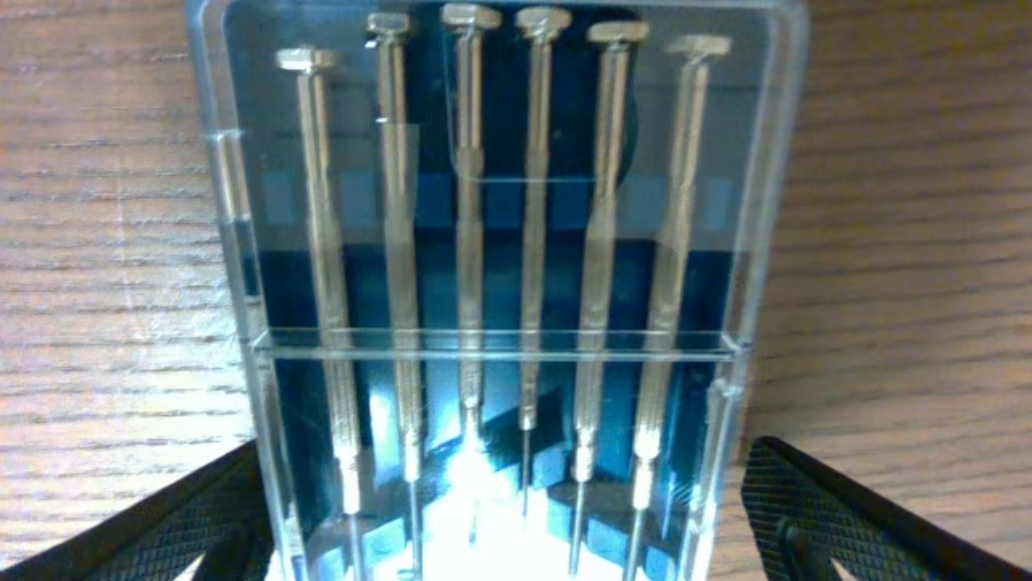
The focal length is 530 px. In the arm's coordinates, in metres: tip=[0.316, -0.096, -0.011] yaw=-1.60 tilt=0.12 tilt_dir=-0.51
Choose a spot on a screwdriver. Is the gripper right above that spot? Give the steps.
Screwdriver: at (694, 47)
Spot straight below the gripper: (510, 480)
Error right in the image ≈ 0.023 m
Error up in the image ≈ 0.072 m
Image right, in the arm's axes = (cos(yaw), sin(yaw)) = (cos(-1.60), sin(-1.60)) = (-0.029, -1.000)
Image up, in the arm's axes = (-sin(yaw), cos(yaw)) = (1.000, -0.029)
Move = error right × image right + error up × image up = 0.023 × (-0.029, -1.000) + 0.072 × (1.000, -0.029) = (0.071, -0.025) m
Goal = tip + move = (0.316, -0.096) + (0.071, -0.025) = (0.387, -0.121) m
Length of the move = √(0.071² + (-0.025)²) = 0.075 m
Lined up (within 0.02 m)? 0.075 ≥ 0.02, so no
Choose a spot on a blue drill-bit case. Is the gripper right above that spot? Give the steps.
Blue drill-bit case: at (242, 29)
Spot straight below the gripper: (510, 480)
Error right in the image ≈ -0.035 m
Error up in the image ≈ 0.073 m
Image right, in the arm's axes = (cos(yaw), sin(yaw)) = (cos(-1.60), sin(-1.60)) = (-0.029, -1.000)
Image up, in the arm's axes = (-sin(yaw), cos(yaw)) = (1.000, -0.029)
Move = error right × image right + error up × image up = -0.035 × (-0.029, -1.000) + 0.073 × (1.000, -0.029) = (0.074, 0.033) m
Goal = tip + move = (0.316, -0.096) + (0.074, 0.033) = (0.390, -0.063) m
Length of the move = √(0.074² + 0.033²) = 0.081 m
Lined up (within 0.02 m)? 0.081 ≥ 0.02, so no
